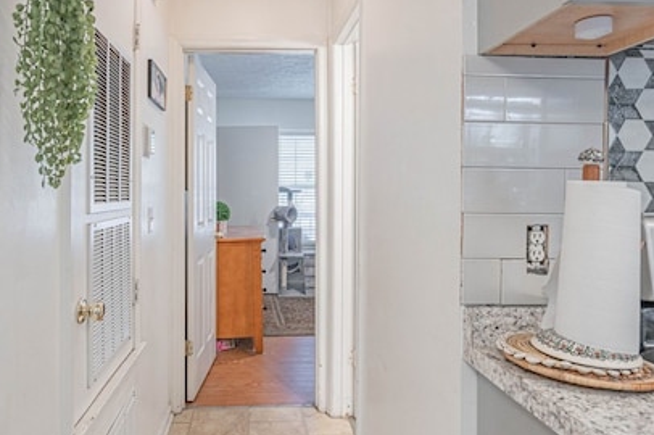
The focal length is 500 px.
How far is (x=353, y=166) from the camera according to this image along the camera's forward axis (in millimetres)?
2795

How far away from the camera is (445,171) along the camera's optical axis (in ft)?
4.22

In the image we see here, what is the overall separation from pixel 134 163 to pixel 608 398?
1575 millimetres

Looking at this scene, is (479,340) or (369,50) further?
(369,50)

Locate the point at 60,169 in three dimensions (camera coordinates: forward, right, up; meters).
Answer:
(0.85, -0.48, 0.09)

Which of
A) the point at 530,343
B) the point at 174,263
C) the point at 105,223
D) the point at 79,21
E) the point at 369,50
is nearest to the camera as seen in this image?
the point at 79,21

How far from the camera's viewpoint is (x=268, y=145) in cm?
600

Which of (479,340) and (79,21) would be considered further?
(479,340)

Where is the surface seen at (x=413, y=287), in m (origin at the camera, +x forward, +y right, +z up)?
(1.51, 0.24, -0.20)

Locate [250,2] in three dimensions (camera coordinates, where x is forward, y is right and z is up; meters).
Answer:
(2.75, -0.44, 1.22)

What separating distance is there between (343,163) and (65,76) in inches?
80.6

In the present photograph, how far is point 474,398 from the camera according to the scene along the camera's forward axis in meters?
1.21

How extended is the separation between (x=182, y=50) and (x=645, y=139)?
7.32 feet

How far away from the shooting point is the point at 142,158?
1.95 metres

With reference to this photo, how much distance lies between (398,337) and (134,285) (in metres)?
0.95

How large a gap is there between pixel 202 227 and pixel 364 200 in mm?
1369

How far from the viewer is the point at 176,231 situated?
2694 millimetres

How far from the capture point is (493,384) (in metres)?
1.09

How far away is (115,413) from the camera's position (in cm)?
153

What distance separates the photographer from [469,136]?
120cm

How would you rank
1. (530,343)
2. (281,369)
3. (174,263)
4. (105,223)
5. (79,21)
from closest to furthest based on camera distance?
(79,21)
(530,343)
(105,223)
(174,263)
(281,369)

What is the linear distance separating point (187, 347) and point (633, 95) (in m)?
2.44

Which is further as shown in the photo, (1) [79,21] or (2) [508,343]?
(2) [508,343]
